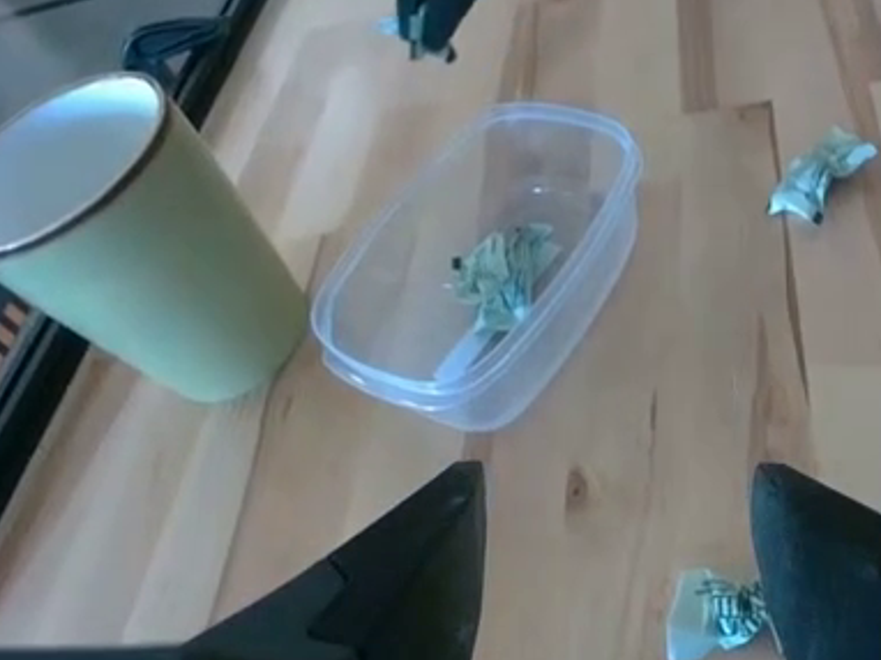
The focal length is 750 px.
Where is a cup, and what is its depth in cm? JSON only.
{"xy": [93, 211], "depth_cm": 24.9}
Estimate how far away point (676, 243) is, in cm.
32.3
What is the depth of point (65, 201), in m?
0.254
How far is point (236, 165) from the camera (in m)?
0.453
